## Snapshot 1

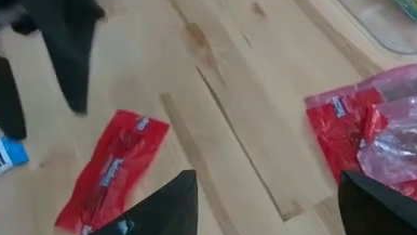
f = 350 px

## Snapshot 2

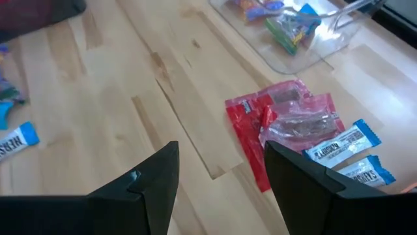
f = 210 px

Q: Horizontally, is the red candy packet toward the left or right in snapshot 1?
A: left
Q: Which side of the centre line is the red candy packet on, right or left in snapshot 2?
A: right
